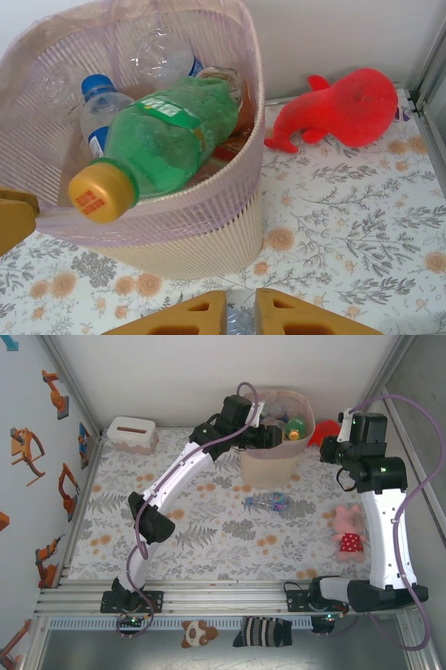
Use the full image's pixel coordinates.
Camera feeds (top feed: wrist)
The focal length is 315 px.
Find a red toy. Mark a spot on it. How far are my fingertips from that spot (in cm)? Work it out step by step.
Where the fingertips would meet: at (241, 305), depth ≈ 9.4 cm
Red toy: at (350, 107), depth ≈ 48.9 cm
Ahead = object depth - fingertip depth = 48.9 - 9.4 = 39.5 cm
Right of the fingertips ≈ 17.3 cm
Down from the fingertips ≈ -16.3 cm
Distance = √(ahead² + right² + down²) = √(39.5² + 17.3² + (-16.3)²) = 46.1 cm
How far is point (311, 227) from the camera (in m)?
0.49
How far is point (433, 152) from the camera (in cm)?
52.3
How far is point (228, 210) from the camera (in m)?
0.26
